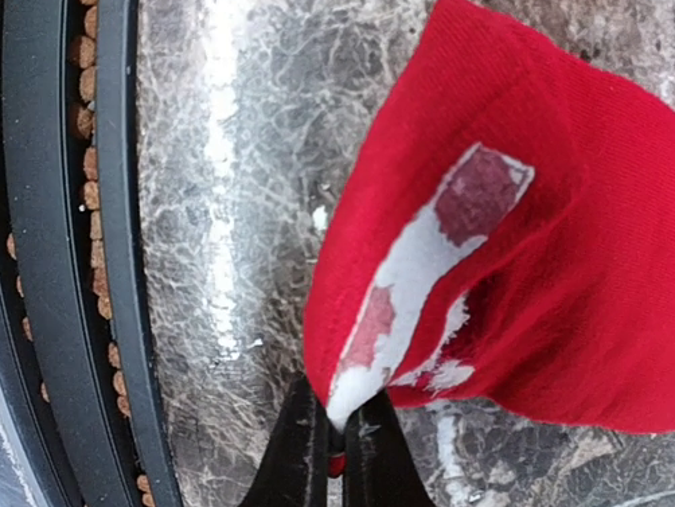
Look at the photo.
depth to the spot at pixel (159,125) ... 9 cm
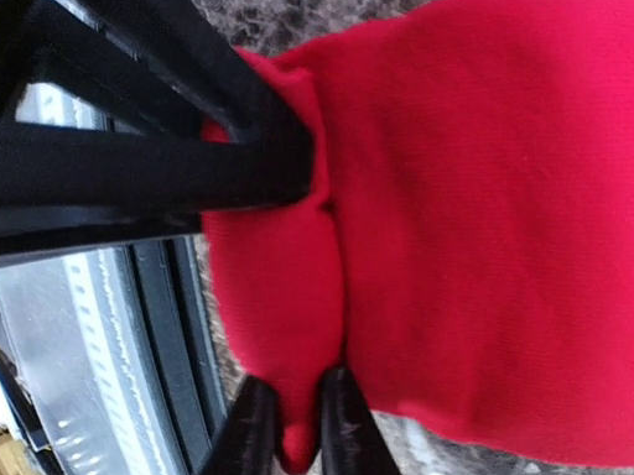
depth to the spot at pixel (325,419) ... 7 cm
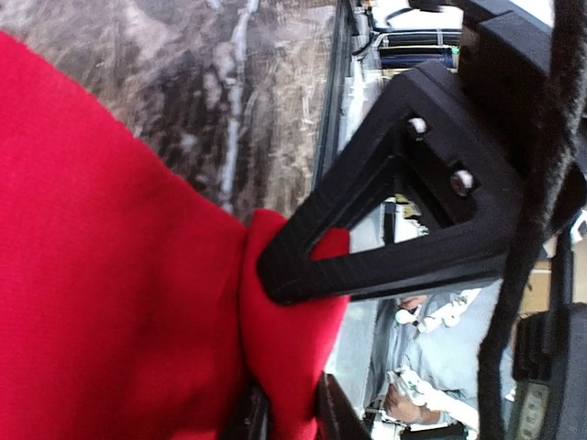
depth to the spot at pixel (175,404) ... 6 cm
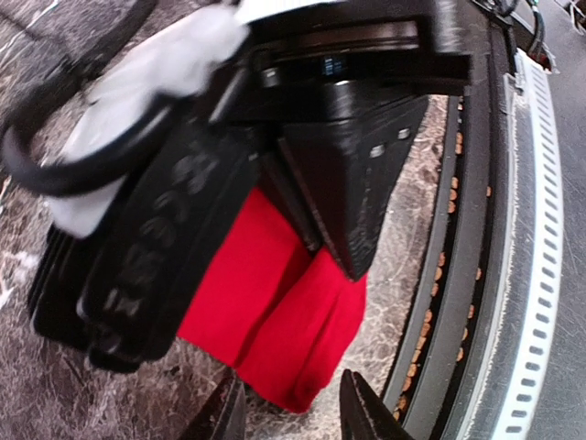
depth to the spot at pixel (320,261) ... 12 cm
